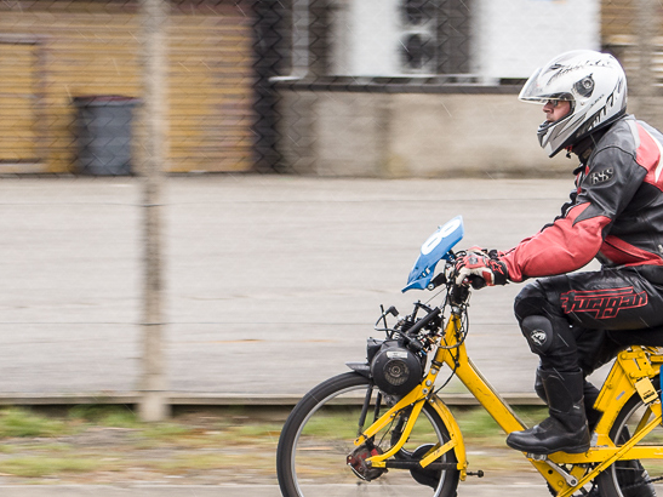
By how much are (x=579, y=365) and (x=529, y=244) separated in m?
0.72

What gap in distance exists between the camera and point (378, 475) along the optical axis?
1078 centimetres

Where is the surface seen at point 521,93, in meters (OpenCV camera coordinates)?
(0.72, -0.59, 10.55)

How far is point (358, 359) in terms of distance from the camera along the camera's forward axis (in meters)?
16.6

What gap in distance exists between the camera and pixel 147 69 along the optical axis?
14.1 m

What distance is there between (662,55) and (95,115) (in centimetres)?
342

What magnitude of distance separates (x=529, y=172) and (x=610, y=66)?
6220 millimetres

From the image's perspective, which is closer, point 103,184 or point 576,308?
point 576,308

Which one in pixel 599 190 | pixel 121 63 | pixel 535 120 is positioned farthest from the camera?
pixel 121 63

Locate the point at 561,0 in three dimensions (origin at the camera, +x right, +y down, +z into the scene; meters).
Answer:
(1.60, -1.72, 19.34)

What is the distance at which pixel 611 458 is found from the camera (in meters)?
10.6

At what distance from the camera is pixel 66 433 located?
46.5ft

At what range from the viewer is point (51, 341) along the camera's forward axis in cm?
1760

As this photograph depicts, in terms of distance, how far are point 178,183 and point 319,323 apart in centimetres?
279

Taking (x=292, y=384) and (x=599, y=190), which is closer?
(x=599, y=190)

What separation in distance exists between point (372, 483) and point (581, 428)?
890mm

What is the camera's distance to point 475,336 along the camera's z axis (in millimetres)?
17759

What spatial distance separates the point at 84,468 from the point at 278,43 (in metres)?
5.65

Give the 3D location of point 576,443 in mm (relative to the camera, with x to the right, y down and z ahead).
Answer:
(926, 736, 10511)

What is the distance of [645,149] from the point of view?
10169mm

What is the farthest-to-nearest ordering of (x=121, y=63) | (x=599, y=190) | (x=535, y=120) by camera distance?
(x=121, y=63)
(x=535, y=120)
(x=599, y=190)

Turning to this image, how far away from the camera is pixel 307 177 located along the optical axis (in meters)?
17.4

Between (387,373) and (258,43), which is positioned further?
(258,43)
